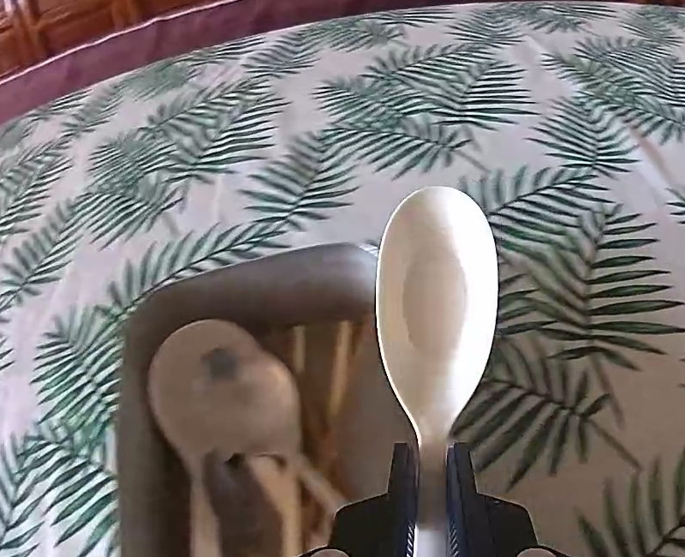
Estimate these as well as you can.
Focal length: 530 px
Tell me how far it is between the spot at pixel (x=90, y=25) and the spot at pixel (x=581, y=176).
A) 115.5cm
B) 422.6cm
C) 221.0cm
D) 808.1cm
A

Tell me how far it is between the spot at pixel (x=521, y=139) and the spot at pixel (x=550, y=517).
A) 41.4cm
B) 10.2cm
C) 16.2cm
D) 25.9cm
D

Tell me how far it is between the spot at pixel (x=569, y=351) and the spot at pixel (x=372, y=7).
A) 41.2cm
B) 79.6cm
B

Of the spot at pixel (x=569, y=351) and the spot at pixel (x=550, y=517), which has the smaller depth?
A) the spot at pixel (x=569, y=351)
B) the spot at pixel (x=550, y=517)
B

Give me the depth of the spot at pixel (x=372, y=7).
A) 39.4cm
B) 83.9cm
B

Find the distance between the spot at pixel (x=90, y=25) and the camera.
A) 32.7cm
B) 180.3cm
C) 57.8cm
D) 102.1cm
D

Estimate how far from the lens the spot at pixel (x=521, y=139) is.
A) 16.5cm
B) 154.4cm
C) 73.3cm
D) 34.8cm
D

